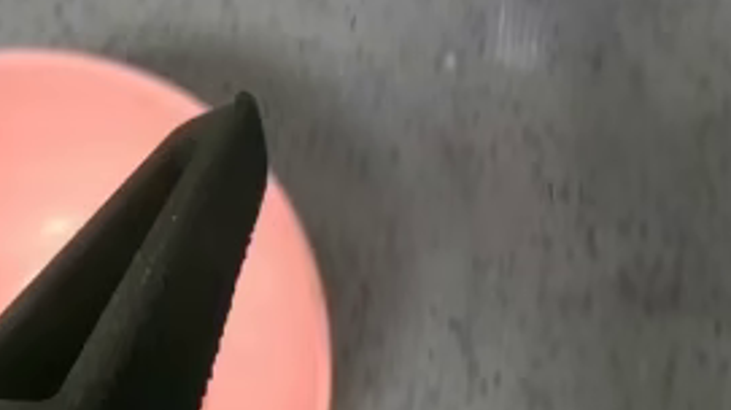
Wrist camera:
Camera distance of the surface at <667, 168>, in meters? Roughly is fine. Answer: It's about 0.26m away.
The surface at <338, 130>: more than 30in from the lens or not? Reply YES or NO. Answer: NO
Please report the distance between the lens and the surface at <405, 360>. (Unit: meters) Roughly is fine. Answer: Close to 0.26m.
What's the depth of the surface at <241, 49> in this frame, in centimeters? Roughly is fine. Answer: The camera is 28cm from the surface at <241, 49>.
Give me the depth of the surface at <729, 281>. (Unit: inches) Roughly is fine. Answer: Somewhere near 10in.
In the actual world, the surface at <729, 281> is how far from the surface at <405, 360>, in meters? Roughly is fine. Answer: I get 0.10m.
